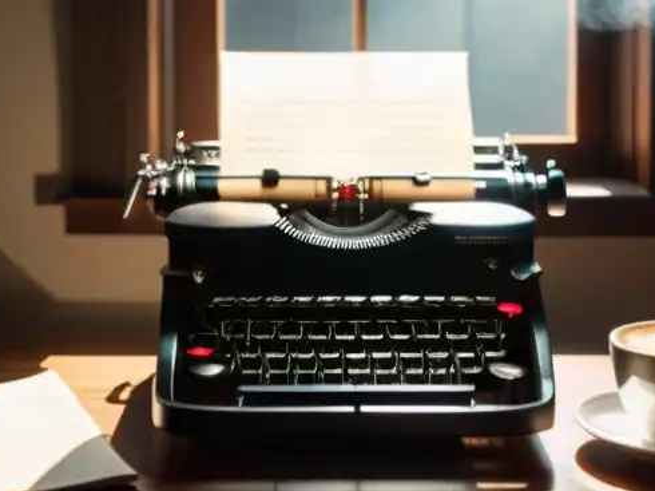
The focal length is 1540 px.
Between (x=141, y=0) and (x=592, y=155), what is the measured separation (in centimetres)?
66

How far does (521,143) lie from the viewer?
212cm

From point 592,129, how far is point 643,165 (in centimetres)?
14

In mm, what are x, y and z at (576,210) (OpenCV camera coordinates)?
(320, -45, 1971)

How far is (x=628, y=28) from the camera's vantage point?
205cm

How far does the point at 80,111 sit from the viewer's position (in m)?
1.97

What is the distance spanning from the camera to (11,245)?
79.3 inches

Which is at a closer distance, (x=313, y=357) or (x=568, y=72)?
(x=313, y=357)

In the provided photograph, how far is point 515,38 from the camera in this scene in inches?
84.2

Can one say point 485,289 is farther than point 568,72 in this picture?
No

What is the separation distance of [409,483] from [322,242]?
31 centimetres

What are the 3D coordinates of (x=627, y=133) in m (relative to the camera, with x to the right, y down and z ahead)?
(0.41, -0.15, 2.08)

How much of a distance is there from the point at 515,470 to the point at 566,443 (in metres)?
0.10

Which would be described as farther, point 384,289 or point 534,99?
point 534,99

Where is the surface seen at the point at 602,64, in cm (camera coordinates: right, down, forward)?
(38, -25, 212)

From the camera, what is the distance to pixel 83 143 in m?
1.98

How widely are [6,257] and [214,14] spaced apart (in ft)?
1.43

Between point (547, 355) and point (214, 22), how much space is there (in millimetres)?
793

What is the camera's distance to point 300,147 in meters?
1.68

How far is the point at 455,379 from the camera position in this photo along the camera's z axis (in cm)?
155

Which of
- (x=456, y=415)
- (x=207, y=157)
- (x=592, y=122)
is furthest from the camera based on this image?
(x=592, y=122)

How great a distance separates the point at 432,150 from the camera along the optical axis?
1685 mm

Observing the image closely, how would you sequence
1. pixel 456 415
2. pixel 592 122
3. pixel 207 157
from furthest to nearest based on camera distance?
pixel 592 122, pixel 207 157, pixel 456 415
